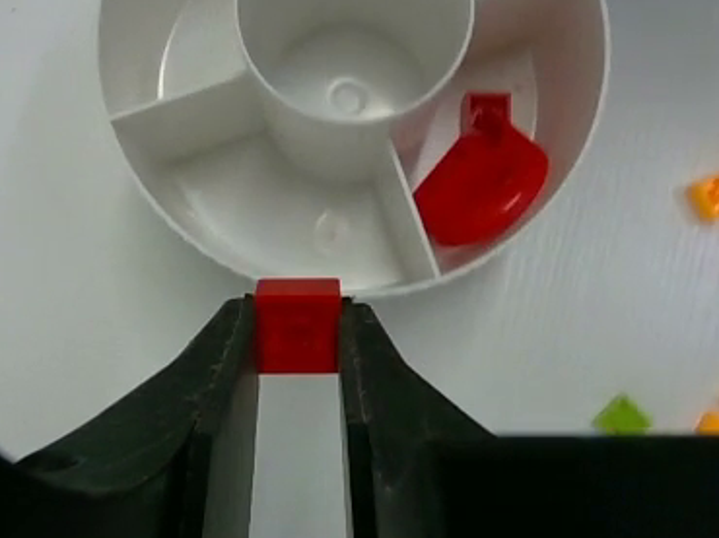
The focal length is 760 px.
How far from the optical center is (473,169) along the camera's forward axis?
0.843 feet

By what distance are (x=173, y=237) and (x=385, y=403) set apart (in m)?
0.224

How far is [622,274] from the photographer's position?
0.308m

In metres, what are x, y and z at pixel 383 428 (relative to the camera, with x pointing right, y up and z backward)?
(0.003, -0.018, -0.086)

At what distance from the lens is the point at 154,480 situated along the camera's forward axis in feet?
0.224

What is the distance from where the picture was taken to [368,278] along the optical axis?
0.289 m

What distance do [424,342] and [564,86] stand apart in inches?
4.42

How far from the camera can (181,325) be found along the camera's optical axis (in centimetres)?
30.1

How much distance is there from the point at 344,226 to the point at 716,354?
0.157 meters

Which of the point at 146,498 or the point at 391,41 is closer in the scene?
the point at 146,498

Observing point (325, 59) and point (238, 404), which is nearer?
point (238, 404)

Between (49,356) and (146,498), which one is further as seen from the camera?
(49,356)

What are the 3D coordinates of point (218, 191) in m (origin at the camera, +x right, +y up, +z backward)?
(-0.053, 0.029, -0.283)

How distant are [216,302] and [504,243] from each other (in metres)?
0.133

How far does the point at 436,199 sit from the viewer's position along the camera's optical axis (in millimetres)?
256

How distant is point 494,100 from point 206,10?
11.3 centimetres

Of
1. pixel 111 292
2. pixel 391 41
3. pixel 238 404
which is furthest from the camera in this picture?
pixel 111 292

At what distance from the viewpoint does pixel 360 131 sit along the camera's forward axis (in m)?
0.197

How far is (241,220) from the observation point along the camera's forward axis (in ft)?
0.936

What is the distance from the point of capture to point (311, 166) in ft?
0.861

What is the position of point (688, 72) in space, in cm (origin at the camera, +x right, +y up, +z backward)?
(13.6, 8.1, -31.3)

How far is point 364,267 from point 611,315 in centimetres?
10.2

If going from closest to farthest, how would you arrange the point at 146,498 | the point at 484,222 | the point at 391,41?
1. the point at 146,498
2. the point at 484,222
3. the point at 391,41
